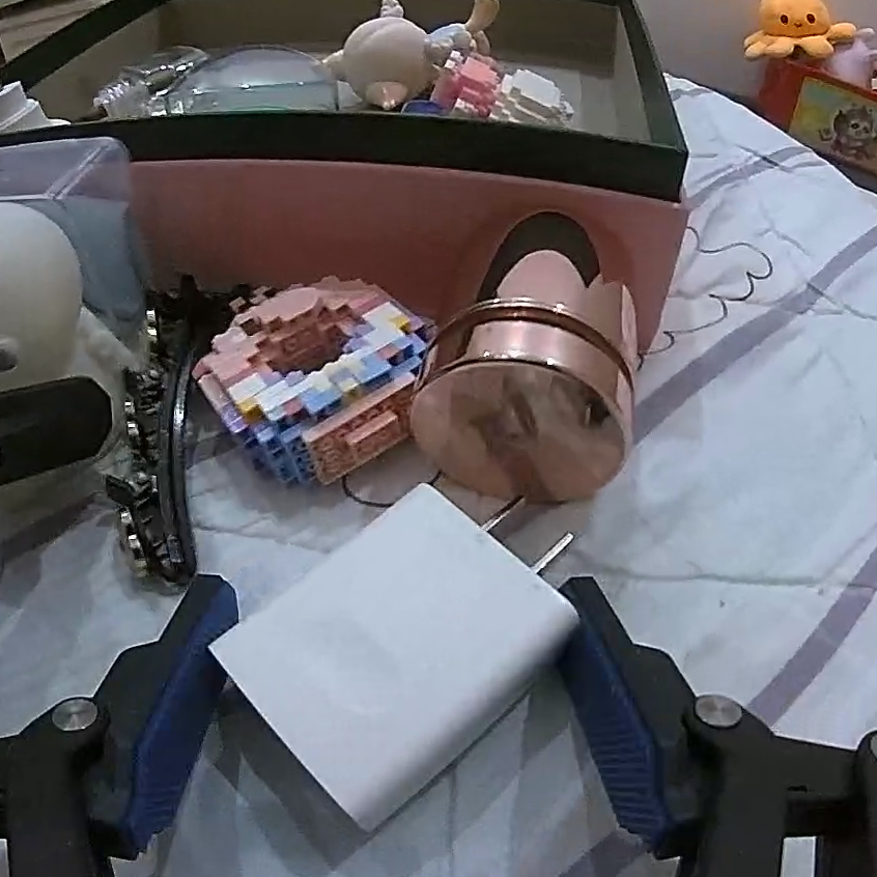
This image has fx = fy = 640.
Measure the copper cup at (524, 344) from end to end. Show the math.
Real size ≈ 5.1 cm
Opposite edges: (518, 495), (528, 255)
Size in pixels = √((528 − 518)² + (495 − 255)²) = 240 px
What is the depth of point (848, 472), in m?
0.132
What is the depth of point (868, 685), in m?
0.099
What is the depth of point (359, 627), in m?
0.098
